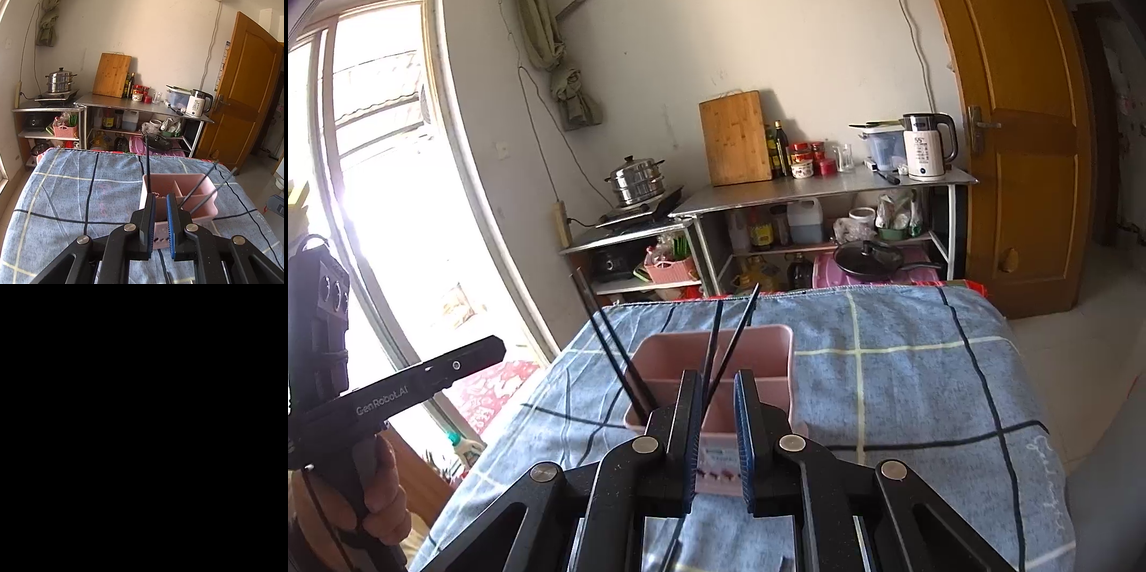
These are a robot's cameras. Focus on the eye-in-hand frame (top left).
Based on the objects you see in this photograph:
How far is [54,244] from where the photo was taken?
23.3 cm

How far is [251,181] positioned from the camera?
1.775 m

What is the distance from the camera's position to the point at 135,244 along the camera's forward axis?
66 millimetres

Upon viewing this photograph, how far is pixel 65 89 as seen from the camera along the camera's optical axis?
118.0cm

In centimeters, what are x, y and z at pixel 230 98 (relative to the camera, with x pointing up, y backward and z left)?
(45.6, -128.6, -85.2)

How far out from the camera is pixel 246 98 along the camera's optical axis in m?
1.288

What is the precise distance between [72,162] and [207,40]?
174.3cm

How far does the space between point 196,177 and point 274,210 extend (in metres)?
0.198

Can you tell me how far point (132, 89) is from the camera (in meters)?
1.489

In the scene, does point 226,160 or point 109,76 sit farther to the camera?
point 226,160

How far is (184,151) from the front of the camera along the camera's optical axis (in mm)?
1495

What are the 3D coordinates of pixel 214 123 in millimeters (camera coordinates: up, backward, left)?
(194, -1409, -724)

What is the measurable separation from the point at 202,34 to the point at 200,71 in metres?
0.456

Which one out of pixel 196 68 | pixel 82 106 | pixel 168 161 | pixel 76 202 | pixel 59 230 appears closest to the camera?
pixel 59 230

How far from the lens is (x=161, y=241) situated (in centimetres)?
27.0

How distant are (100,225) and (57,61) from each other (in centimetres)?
165.6

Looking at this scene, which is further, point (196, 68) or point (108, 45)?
point (196, 68)

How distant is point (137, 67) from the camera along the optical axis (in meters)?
1.440

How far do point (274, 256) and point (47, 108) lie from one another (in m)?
1.526

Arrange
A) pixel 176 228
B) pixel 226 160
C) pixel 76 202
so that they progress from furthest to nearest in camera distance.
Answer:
1. pixel 226 160
2. pixel 76 202
3. pixel 176 228

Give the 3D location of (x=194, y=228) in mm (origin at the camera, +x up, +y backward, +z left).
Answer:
(-47, -70, -28)

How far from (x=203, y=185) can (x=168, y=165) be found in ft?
0.843
